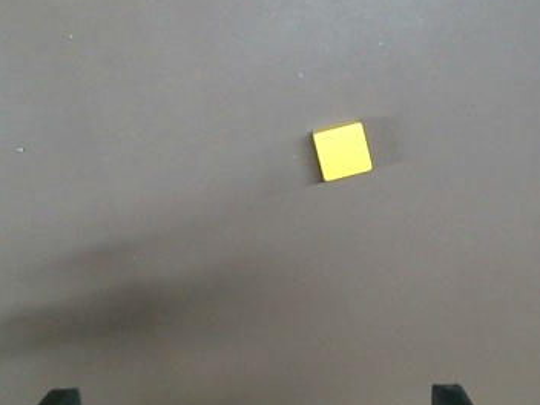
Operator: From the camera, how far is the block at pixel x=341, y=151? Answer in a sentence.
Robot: The scene depth at the block at pixel x=341, y=151 is 602 mm.
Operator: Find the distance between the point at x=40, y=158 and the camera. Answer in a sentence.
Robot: The distance from the camera to the point at x=40, y=158 is 660 mm.
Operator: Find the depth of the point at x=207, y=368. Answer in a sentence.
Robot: Along the camera's viewing axis, the point at x=207, y=368 is 701 mm out.
